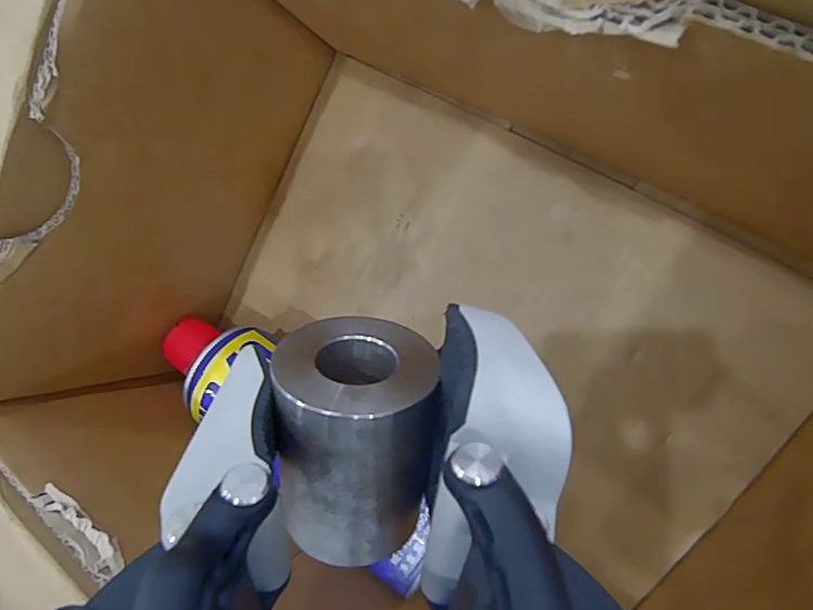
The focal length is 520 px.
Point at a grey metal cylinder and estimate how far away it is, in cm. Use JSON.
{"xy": [373, 450], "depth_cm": 10.4}
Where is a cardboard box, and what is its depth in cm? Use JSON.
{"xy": [714, 98], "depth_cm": 11.4}
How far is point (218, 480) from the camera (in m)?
0.09
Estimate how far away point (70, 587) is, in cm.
18.5
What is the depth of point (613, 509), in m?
0.24
